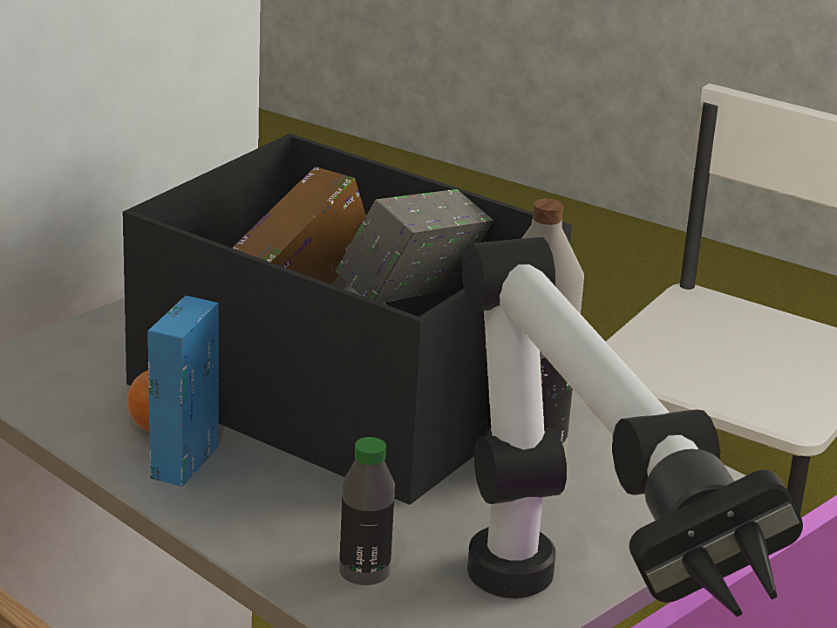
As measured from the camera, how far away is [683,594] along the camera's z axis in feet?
4.91

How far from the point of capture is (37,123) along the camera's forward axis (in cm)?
228.1

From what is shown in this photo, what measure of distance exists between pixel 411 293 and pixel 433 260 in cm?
4.7

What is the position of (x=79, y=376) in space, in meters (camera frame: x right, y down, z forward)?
(-0.394, 0.073, 2.225)

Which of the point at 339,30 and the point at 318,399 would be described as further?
the point at 339,30

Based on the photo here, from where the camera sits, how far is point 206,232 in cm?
224.1

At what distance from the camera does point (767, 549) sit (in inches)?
58.71

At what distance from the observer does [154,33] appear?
2362 millimetres

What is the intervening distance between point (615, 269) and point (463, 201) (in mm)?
2463

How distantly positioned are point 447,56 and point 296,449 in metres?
3.04

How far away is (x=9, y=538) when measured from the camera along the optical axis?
2498 millimetres

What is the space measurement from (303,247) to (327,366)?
0.18 metres

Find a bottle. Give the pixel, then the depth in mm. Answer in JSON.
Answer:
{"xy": [367, 515], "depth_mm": 1853}

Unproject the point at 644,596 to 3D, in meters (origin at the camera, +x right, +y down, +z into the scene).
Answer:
(0.228, 0.284, 1.923)

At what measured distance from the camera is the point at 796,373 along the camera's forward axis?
325.5 cm

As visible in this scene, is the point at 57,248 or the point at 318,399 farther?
the point at 57,248

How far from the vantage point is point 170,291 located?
211.5 cm
